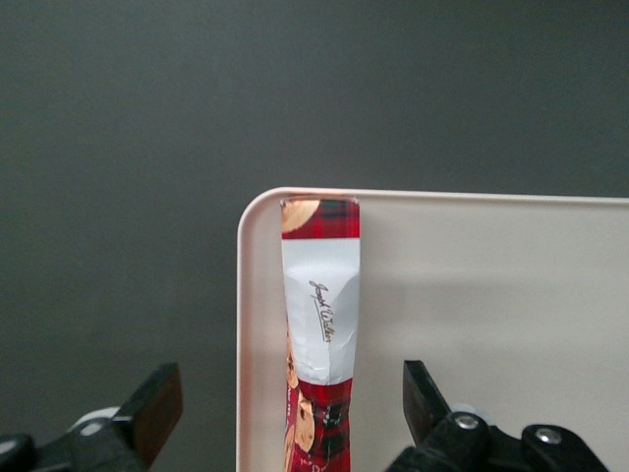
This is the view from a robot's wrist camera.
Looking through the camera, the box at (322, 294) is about 190 millimetres away.
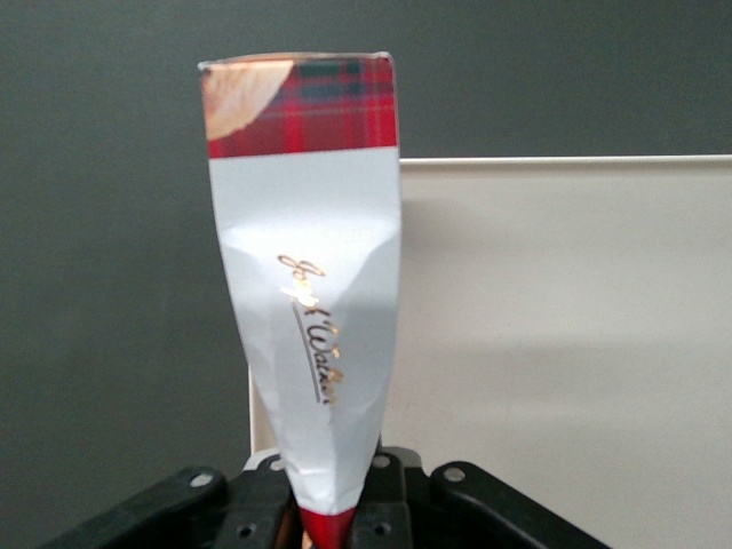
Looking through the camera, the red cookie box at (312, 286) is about 94 millimetres away.
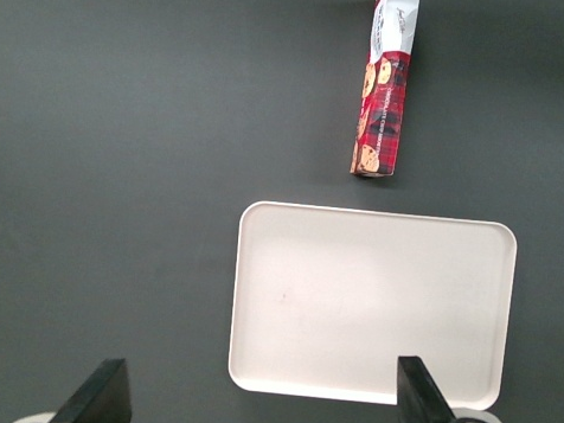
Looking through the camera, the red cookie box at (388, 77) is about 528 millimetres away.
